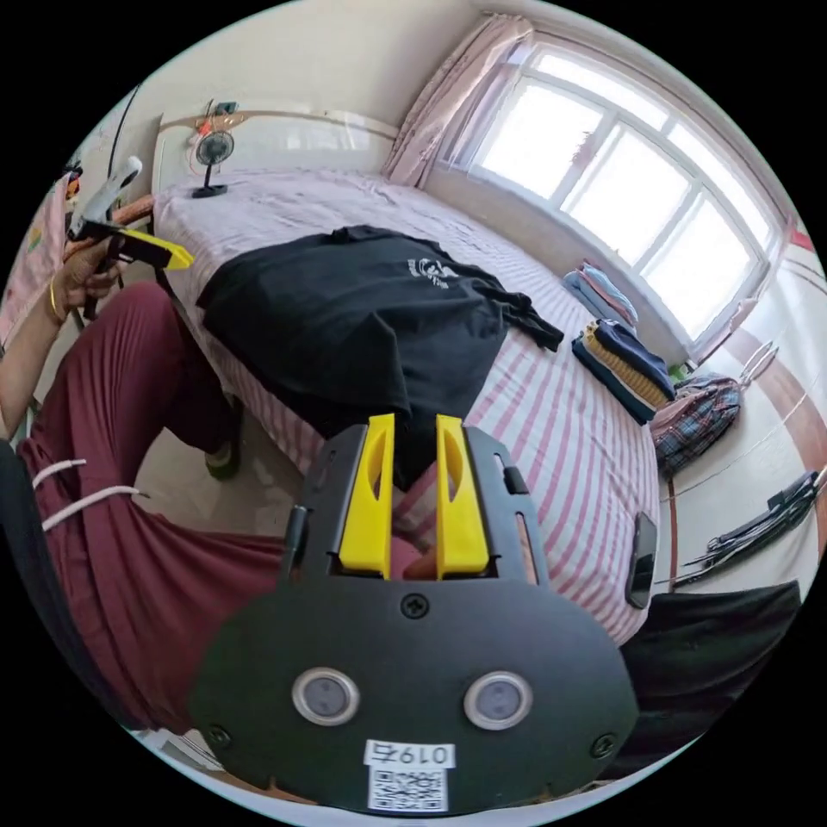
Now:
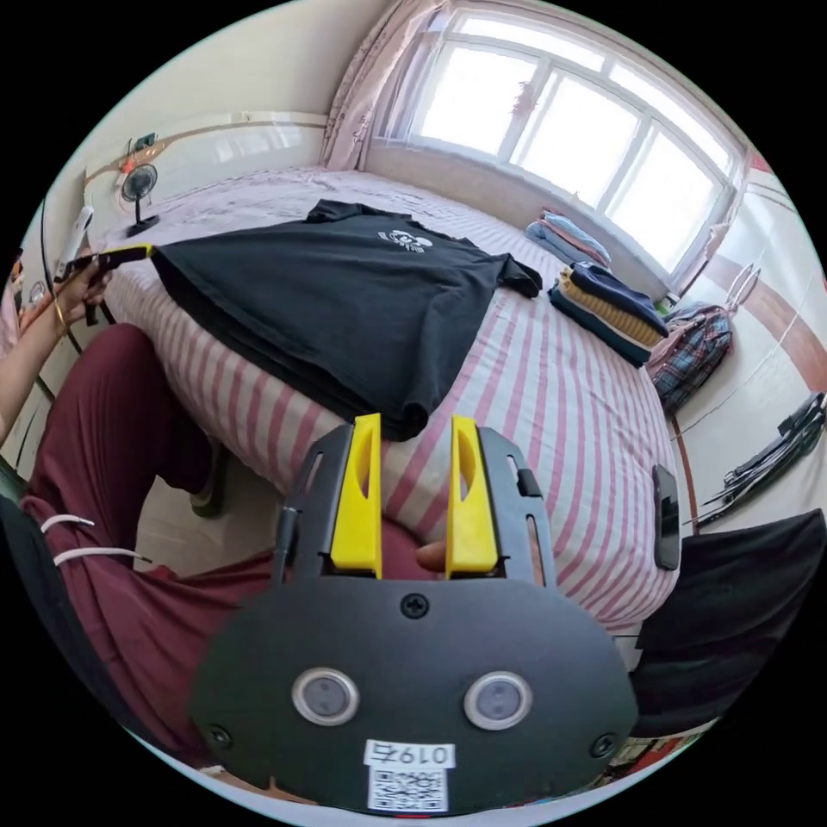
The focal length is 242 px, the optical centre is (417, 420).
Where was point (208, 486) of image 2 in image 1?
[225, 447]
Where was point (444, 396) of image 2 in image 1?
[467, 413]
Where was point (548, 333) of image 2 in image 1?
[564, 379]
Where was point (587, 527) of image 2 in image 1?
[568, 544]
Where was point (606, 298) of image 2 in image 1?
[622, 356]
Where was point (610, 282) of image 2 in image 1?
[630, 342]
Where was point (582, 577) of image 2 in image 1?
[560, 587]
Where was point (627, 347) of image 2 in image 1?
[635, 404]
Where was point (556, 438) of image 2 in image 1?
[554, 465]
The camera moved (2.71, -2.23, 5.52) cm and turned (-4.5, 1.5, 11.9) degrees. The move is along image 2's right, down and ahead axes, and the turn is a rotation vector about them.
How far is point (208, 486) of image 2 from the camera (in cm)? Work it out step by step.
In image 1: (225, 447)
Lens distortion: too large to triangulate
Estimated depth ≈ 51.7 cm
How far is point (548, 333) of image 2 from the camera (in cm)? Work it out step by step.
In image 1: (564, 379)
Lens distortion: too large to triangulate
Estimated depth ≈ 42.4 cm
